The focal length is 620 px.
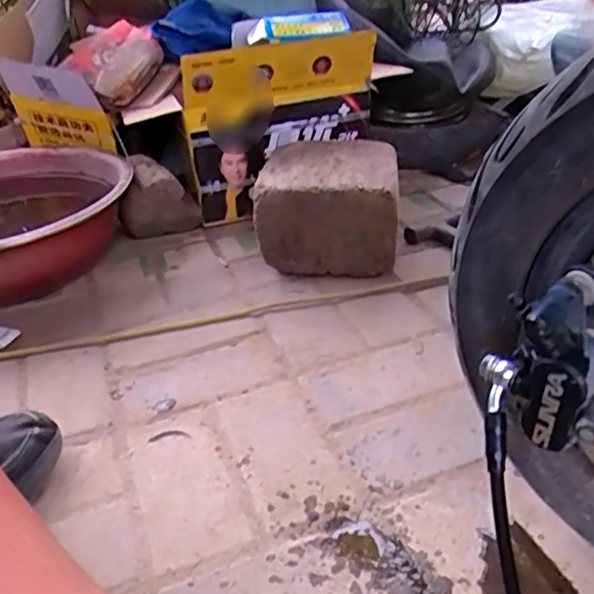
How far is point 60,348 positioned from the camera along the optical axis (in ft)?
2.55

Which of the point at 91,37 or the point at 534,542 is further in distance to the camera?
the point at 91,37

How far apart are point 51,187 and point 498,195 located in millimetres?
820

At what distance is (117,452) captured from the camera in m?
0.63

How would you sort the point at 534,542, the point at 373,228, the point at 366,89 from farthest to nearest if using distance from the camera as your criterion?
the point at 366,89 > the point at 373,228 > the point at 534,542

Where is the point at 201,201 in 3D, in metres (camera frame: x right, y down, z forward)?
(-0.155, -0.154, 1.005)

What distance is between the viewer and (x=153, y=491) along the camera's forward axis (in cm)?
58.5

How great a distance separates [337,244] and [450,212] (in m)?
0.24

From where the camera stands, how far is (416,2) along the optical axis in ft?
4.14

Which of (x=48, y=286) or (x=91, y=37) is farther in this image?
(x=91, y=37)

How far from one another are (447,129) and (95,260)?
610 mm

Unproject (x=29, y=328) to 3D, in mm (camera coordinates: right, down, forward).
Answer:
(-349, 41, 811)

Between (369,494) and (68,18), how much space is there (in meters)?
0.89

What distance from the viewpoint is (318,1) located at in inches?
42.47

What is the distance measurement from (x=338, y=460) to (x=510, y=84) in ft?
2.41

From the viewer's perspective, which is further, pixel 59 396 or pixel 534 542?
pixel 59 396

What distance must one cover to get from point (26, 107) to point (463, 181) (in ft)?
2.43

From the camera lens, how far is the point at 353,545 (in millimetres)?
518

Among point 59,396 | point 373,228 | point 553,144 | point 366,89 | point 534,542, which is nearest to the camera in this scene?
point 553,144

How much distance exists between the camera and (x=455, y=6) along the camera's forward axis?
1.17 meters

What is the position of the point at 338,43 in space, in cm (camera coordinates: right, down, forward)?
(5.9, -35.6, 87.3)

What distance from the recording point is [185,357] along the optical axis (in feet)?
2.45

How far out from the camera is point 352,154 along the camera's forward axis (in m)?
0.85
